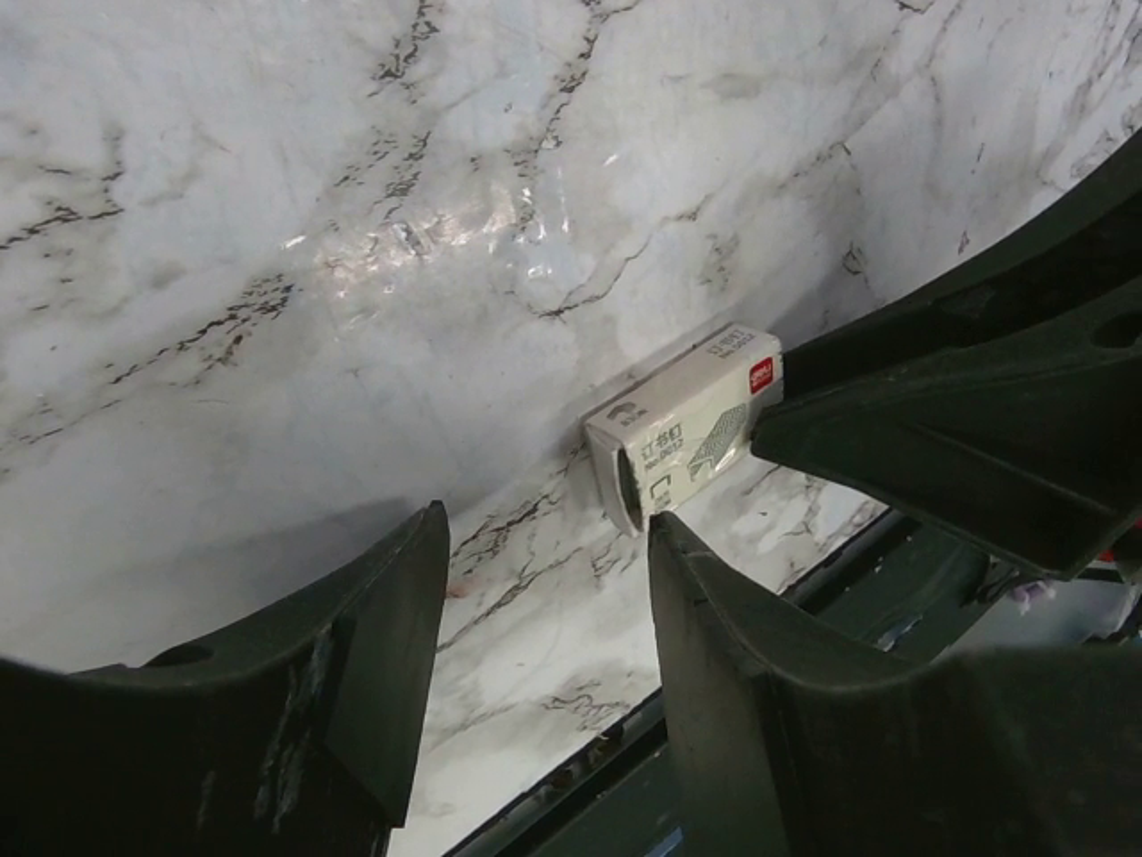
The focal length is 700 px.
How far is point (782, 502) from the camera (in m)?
0.245
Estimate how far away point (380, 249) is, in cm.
12.6
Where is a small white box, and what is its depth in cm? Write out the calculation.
Position in the image: (668, 436)
Endpoints: (599, 484), (780, 359)
Apparent span = √((780 - 599)² + (484 - 359)²) = 220 px
Actual span ≈ 5.8 cm
Distance from the camera = focal length · actual span / apparent span = 700 · 5.8 / 220 = 18.5 cm
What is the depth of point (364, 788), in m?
0.089
